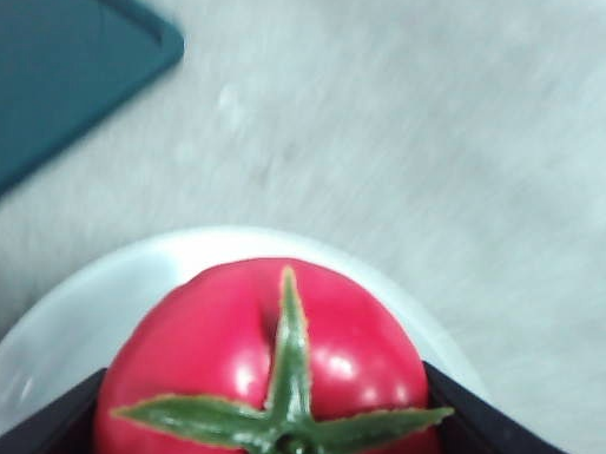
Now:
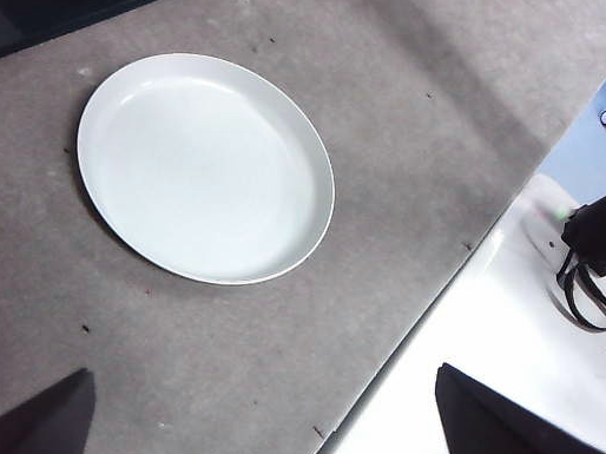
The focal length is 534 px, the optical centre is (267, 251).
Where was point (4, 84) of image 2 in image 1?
out of view
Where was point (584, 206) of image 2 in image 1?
out of view
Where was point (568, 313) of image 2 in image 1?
out of view
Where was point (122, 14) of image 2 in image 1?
[21, 191]
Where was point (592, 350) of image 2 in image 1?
out of view
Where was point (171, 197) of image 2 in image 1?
out of view
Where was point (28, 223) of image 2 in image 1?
out of view
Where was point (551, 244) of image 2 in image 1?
out of view
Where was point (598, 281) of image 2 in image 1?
out of view
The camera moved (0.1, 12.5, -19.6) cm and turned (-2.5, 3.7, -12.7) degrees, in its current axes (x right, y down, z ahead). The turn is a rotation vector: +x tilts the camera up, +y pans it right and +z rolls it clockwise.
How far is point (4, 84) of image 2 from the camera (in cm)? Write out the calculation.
Match in image 1: out of view, so can't triangulate
Depth ≈ 36.0 cm
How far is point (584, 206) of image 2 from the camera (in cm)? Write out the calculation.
Match in image 1: out of view, so can't triangulate
Depth ≈ 53.6 cm
